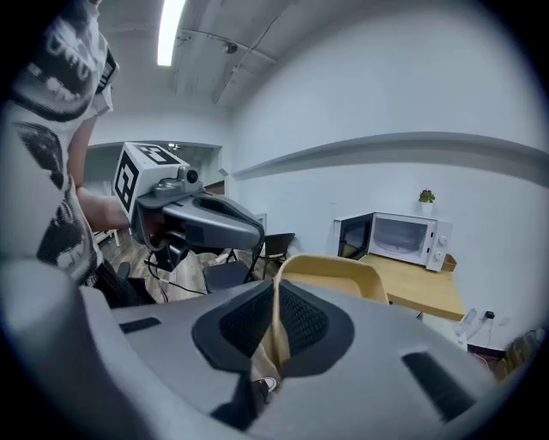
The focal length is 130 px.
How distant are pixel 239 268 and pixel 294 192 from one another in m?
1.049

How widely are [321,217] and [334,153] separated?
0.647 meters

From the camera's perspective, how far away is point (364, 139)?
76.6cm

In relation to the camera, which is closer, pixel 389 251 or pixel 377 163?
pixel 389 251

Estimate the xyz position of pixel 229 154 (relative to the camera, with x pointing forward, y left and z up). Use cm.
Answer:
(289.7, 113.1, 153.2)

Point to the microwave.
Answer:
(411,240)

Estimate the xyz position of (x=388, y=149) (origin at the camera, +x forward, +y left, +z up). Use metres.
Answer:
(0.722, -0.843, 0.508)

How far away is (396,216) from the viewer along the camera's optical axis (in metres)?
0.527

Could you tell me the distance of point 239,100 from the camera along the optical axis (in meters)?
2.308

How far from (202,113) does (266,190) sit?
2.543 metres

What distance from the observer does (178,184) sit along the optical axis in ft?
0.439

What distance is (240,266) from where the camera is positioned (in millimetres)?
1119

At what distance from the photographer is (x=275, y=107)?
4.716ft

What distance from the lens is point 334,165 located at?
1111 millimetres

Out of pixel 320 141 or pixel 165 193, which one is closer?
pixel 165 193

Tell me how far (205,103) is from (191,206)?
12.367 feet

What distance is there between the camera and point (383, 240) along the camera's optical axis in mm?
703

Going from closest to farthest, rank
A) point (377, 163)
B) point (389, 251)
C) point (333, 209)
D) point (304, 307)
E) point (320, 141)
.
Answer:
point (304, 307) → point (389, 251) → point (377, 163) → point (320, 141) → point (333, 209)
